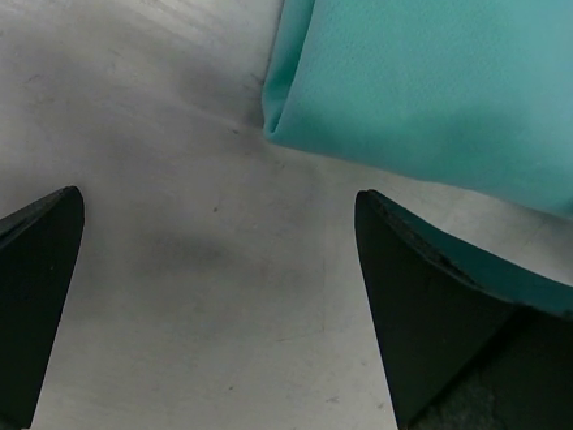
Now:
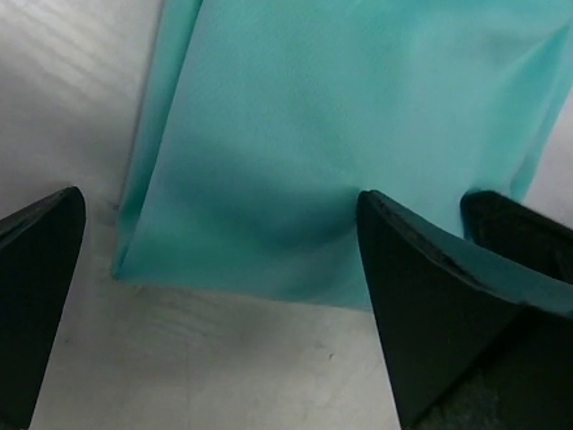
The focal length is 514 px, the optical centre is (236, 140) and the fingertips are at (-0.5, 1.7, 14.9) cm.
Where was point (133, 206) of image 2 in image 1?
[282, 78]
